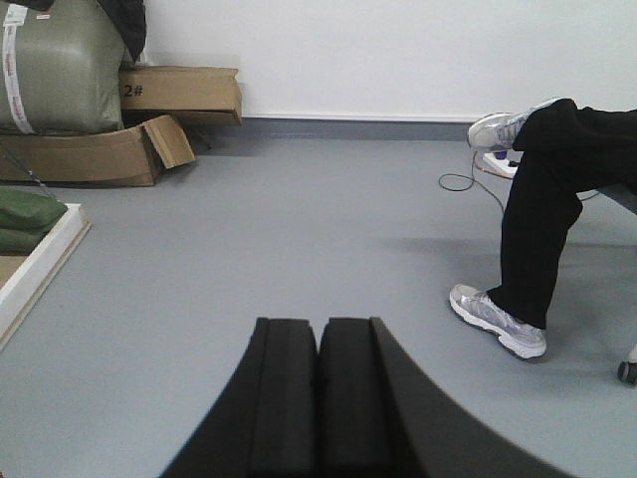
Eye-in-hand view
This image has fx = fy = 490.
### What's the camera-distance offset of pixel <32, 103> beyond pixel <232, 341>?
[A] 0.77 meters
[B] 1.17 meters
[C] 0.50 meters
[D] 1.77 meters
C

### What's the camera-distance offset of pixel <335, 80> beyond pixel <328, 260>?
[A] 0.37 meters
[B] 0.19 meters
[C] 0.73 meters
[D] 1.46 meters
C

### What's the camera-distance offset of pixel <259, 101> beyond pixel <181, 156>?
[A] 0.10 meters
[B] 0.15 meters
[C] 0.22 meters
[D] 0.34 meters
D

### If I'm looking through this camera, how far away is pixel <407, 142>?
[A] 1.73 meters
[B] 2.57 meters
[C] 3.83 meters
B

